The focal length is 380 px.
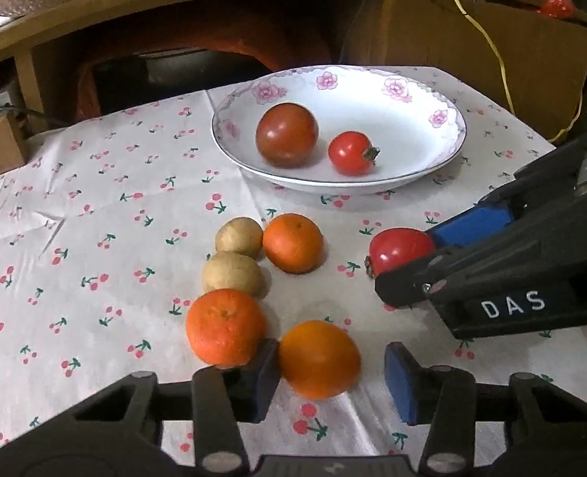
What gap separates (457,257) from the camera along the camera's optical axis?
0.386 ft

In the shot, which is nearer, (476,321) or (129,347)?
(476,321)

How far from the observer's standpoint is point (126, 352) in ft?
0.561

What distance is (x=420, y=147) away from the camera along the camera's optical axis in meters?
0.269

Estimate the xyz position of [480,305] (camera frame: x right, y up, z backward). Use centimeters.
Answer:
(5.1, -1.8, -9.4)

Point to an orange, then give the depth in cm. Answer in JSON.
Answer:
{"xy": [319, 358], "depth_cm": 13.5}

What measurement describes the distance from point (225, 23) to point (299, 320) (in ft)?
1.291

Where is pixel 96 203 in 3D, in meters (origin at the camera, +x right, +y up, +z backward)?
(-0.146, 0.027, -0.255)

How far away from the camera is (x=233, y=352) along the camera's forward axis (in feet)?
0.492

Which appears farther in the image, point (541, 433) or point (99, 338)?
point (99, 338)

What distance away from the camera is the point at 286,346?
141 mm

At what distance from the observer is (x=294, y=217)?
0.200 meters

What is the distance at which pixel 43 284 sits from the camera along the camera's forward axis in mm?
202

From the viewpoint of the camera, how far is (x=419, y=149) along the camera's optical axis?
267 mm

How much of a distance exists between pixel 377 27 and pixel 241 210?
13.19 inches

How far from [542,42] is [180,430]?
25.73 inches

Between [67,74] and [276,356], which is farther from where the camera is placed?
[67,74]

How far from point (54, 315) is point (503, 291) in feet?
0.716
